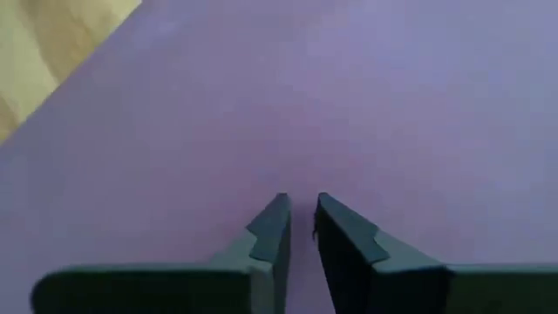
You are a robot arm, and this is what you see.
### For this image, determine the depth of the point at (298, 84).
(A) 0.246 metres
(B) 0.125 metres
(B)

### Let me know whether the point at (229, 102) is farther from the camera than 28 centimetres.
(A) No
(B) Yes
(A)

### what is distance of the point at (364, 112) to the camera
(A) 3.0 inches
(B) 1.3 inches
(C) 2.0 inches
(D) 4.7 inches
(D)

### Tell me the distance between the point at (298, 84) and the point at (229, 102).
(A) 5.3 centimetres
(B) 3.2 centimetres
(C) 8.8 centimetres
(B)

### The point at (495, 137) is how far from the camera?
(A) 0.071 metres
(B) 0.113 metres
(B)

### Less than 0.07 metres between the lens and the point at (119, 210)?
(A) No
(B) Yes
(A)

